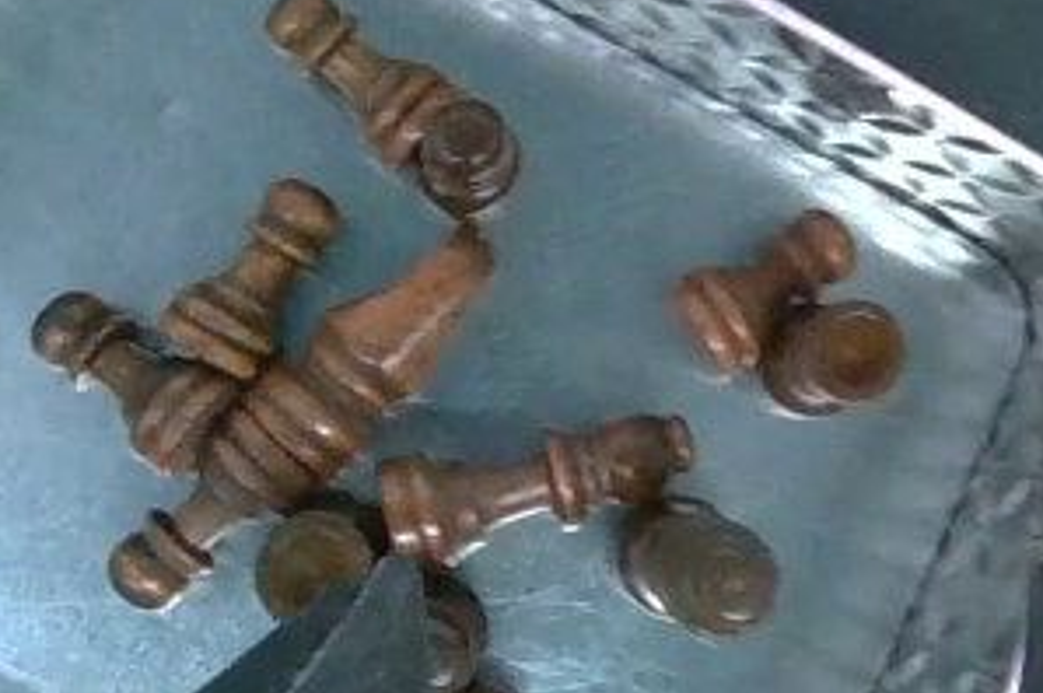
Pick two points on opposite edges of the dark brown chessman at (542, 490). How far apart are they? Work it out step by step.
Real span ≈ 4.1 cm
Edge pixels: (387, 517), (691, 465)
Apparent span = sqrt((691 - 387)^2 + (517 - 465)^2) = 308 px
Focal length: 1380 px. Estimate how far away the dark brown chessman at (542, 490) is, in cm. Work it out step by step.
Depth = focal length * real span / apparent span = 1380 * 4.1 / 308 = 18.4 cm
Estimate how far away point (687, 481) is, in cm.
20.0
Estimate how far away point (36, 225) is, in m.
0.19
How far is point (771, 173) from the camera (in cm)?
21.1
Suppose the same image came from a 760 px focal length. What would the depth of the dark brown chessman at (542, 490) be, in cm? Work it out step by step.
Depth = focal length * real span / apparent span = 760 * 4.1 / 308 = 10.1 cm
